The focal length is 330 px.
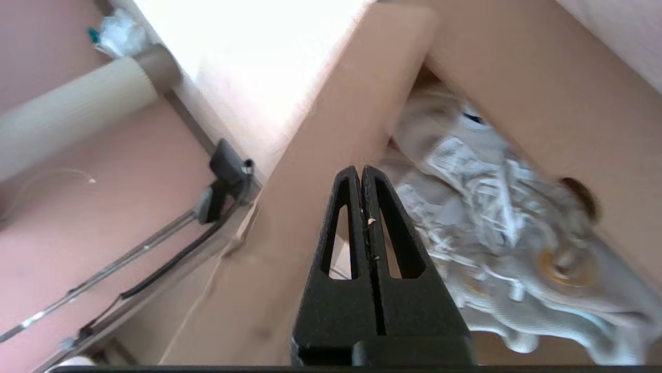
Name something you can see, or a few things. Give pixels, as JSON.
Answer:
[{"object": "metal stand", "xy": [227, 171]}, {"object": "cardboard tube", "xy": [77, 114]}, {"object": "sneakers", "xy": [492, 207]}]

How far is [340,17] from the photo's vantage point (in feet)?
1.233

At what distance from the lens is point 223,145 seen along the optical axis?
1.076 m

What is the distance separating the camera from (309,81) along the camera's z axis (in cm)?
50.2
